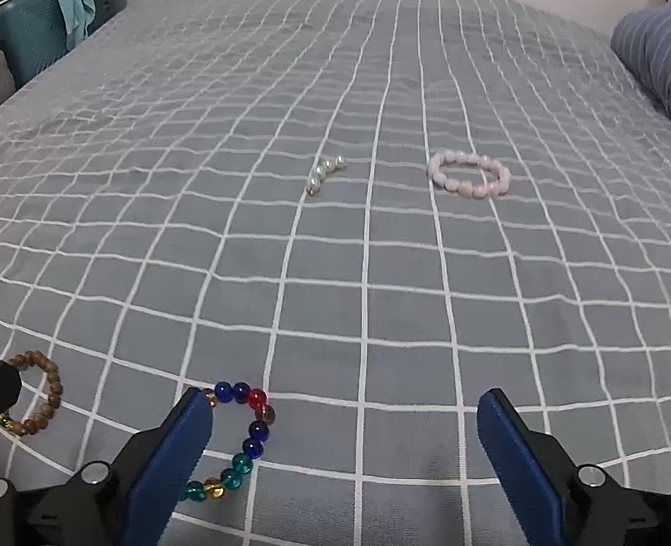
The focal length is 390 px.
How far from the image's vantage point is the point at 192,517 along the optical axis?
145 mm

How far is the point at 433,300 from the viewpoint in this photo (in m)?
0.224

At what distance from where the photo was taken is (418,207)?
0.929 ft

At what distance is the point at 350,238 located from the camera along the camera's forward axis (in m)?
0.259

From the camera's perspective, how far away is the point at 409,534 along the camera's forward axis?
0.139 meters

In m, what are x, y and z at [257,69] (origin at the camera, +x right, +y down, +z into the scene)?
(-0.120, -0.311, 0.530)

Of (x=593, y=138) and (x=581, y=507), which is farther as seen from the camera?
(x=593, y=138)

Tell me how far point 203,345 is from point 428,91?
1.444ft

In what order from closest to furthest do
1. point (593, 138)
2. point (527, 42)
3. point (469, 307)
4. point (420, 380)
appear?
point (420, 380) < point (469, 307) < point (593, 138) < point (527, 42)

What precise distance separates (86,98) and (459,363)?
673 mm

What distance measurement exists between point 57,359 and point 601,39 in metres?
1.297

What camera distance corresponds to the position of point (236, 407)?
18.5 centimetres

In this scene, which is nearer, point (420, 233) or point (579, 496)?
point (579, 496)

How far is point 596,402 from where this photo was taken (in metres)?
0.177

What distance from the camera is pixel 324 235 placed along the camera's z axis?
0.261 meters

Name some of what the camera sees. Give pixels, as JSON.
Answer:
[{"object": "multicoloured glass bead bracelet", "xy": [238, 441]}]

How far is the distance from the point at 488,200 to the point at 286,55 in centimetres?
46.5

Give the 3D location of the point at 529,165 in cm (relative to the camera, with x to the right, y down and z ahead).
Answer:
(19.3, -11.0, 34.6)
